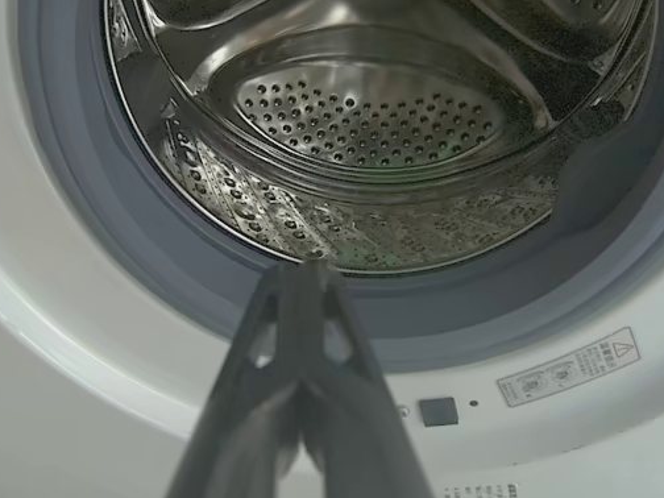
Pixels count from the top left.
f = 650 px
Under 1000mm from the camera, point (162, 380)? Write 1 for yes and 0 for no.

1

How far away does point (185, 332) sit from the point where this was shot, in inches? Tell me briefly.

The camera sees point (185, 332) at a depth of 16in.

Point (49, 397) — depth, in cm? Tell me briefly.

Measured from the camera, point (49, 397) is 42cm away.

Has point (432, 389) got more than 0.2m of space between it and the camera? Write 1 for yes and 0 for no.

1

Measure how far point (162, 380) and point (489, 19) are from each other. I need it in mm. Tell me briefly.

The estimated distance from point (489, 19) to point (162, 380) is 467mm.

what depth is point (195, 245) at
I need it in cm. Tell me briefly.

In this image, the depth of point (195, 245) is roughly 41cm.

